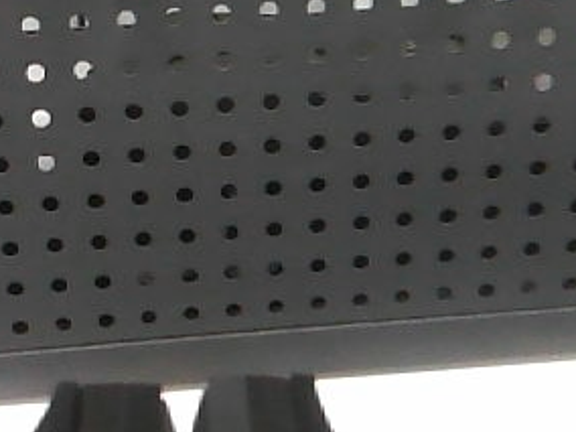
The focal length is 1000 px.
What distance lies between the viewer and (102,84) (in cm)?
33.3

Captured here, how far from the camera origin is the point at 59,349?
14.43 inches

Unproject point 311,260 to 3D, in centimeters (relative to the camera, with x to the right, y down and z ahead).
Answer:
(0.8, 1.7, 37.4)

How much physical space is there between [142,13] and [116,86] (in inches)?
1.04

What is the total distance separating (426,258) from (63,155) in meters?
0.138

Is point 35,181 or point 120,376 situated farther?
point 120,376

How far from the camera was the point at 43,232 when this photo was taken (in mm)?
349

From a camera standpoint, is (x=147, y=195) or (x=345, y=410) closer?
(x=147, y=195)

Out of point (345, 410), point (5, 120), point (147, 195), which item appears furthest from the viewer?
point (345, 410)

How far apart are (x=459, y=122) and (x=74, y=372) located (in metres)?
0.167

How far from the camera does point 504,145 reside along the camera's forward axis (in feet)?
1.194

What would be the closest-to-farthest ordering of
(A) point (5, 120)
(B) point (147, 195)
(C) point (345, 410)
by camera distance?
(A) point (5, 120), (B) point (147, 195), (C) point (345, 410)

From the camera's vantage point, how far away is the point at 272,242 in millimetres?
363

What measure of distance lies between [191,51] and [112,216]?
65 mm

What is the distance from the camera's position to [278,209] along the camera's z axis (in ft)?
1.177

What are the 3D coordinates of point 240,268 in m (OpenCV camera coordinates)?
(-0.017, 0.019, 0.365)

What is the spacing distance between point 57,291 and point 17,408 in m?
0.049

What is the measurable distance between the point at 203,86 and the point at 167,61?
1.5 cm

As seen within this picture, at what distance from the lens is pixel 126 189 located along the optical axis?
13.68 inches

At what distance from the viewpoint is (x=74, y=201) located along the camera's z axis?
0.346m

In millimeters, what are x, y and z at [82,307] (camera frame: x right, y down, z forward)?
(-75, 34, 361)

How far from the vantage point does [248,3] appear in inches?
13.04

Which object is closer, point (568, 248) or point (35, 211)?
point (35, 211)
